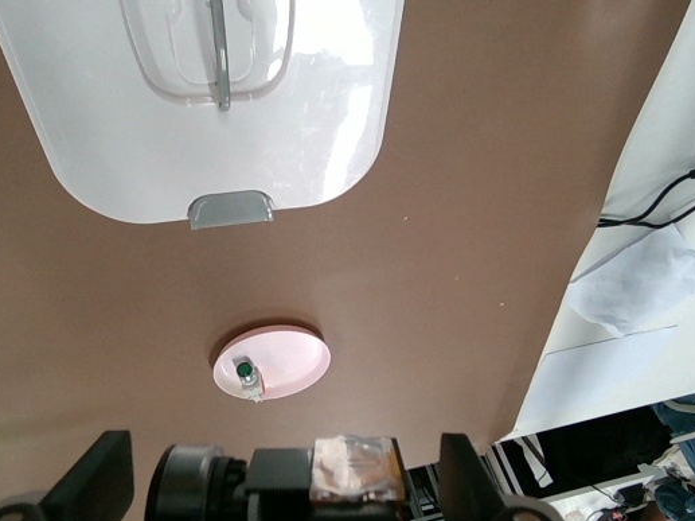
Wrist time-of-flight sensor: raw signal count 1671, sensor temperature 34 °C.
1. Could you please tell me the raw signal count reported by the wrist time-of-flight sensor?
The wrist time-of-flight sensor reports a raw signal count of 1671.
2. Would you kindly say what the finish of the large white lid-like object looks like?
Smooth and glossy
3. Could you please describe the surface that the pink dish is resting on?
A plain brown tabletop
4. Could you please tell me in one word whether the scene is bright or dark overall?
Bright
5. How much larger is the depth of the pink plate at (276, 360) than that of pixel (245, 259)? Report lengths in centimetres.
Looks like 15.4 centimetres.
